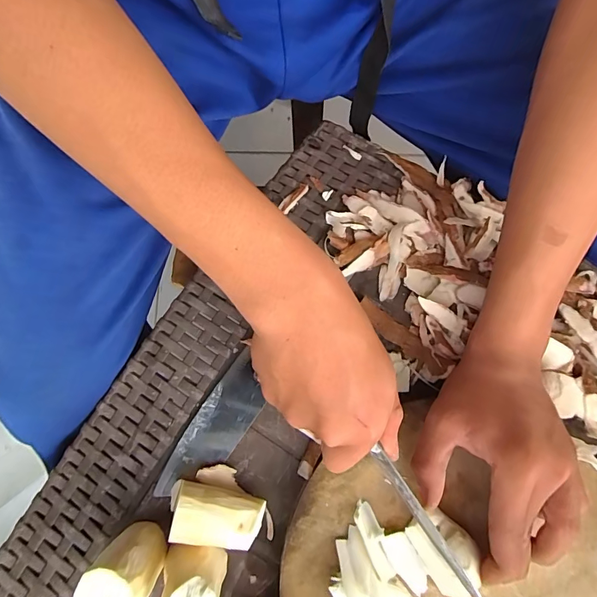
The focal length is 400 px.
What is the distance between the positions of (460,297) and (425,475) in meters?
0.13

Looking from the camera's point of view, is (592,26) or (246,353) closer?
(592,26)

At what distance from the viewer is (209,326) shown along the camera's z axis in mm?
312

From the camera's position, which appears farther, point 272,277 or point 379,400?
point 379,400

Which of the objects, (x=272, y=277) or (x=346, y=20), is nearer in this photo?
(x=272, y=277)

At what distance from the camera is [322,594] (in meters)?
0.26

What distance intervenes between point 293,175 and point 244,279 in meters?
0.17

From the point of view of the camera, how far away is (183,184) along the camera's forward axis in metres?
0.18

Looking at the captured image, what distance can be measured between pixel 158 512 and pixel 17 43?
0.903 ft

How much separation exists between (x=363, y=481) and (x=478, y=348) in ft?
0.39

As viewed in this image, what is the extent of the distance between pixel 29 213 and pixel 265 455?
0.737 feet

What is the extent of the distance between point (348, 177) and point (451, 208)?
0.09m

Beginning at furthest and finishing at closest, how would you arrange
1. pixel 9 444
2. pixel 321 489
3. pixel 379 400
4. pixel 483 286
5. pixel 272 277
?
pixel 9 444, pixel 483 286, pixel 321 489, pixel 379 400, pixel 272 277

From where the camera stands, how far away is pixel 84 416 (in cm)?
29.2

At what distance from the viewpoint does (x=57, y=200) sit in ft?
0.82

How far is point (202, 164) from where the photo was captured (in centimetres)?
18.7

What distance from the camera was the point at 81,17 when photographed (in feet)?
0.53

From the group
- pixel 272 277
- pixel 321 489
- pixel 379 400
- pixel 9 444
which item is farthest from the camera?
pixel 9 444

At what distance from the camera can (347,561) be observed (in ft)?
0.83

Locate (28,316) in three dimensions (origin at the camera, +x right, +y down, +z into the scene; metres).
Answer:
(-0.172, 0.012, 0.256)

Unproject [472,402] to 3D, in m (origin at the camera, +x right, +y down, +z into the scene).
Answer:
(0.109, 0.065, 0.251)

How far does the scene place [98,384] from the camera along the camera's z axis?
287 mm

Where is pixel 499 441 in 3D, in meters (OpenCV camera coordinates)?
(0.119, 0.085, 0.237)
